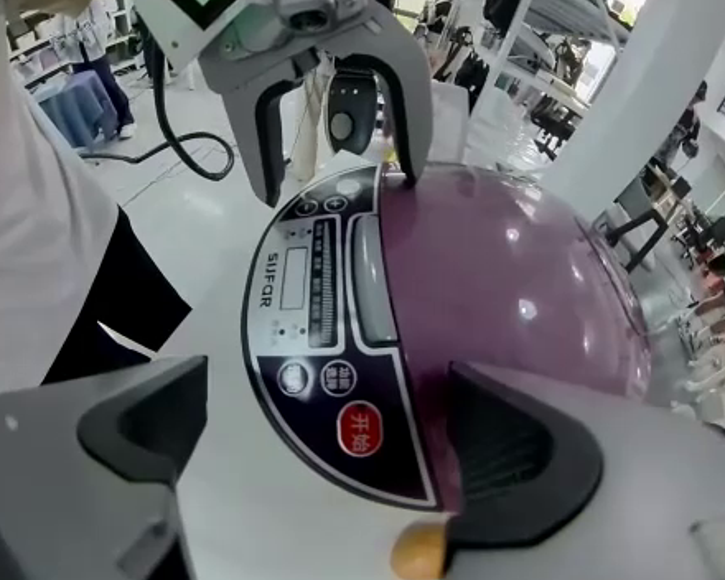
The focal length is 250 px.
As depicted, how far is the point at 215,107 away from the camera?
164.3 cm

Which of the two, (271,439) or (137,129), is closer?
(271,439)

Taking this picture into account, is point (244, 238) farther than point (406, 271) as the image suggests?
Yes

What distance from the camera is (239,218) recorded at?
4.168ft

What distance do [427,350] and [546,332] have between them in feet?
0.249

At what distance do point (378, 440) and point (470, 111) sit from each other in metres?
1.278

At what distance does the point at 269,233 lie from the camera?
0.151 meters

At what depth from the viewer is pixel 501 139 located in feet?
4.395

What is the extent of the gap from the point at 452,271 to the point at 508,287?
0.111ft

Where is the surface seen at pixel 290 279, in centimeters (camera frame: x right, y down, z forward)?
(-3.9, -0.5, 13.2)

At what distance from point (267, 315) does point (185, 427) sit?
67 mm

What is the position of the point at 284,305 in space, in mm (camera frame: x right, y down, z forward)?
(-40, 9, 126)

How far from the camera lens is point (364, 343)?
0.116m

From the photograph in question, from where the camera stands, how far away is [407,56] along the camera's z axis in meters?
0.095

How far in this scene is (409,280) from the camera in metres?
0.129

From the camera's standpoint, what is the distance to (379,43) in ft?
0.293

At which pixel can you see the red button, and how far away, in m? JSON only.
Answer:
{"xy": [361, 429], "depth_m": 0.103}

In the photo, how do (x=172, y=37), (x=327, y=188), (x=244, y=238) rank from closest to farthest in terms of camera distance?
(x=172, y=37) → (x=327, y=188) → (x=244, y=238)
